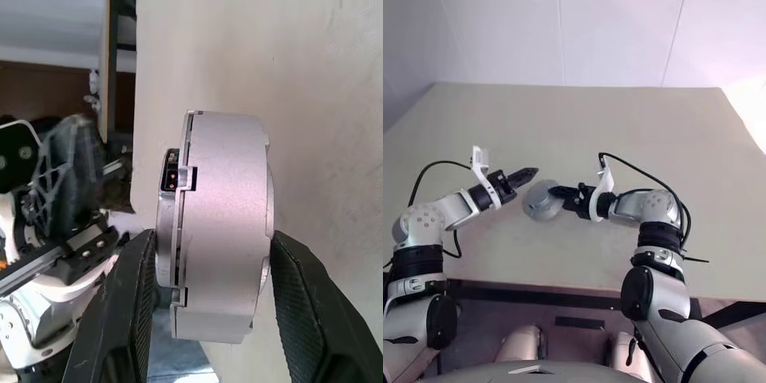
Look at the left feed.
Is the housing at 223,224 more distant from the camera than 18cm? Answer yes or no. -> no
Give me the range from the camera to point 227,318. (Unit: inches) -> Its depth is about 3.7in.
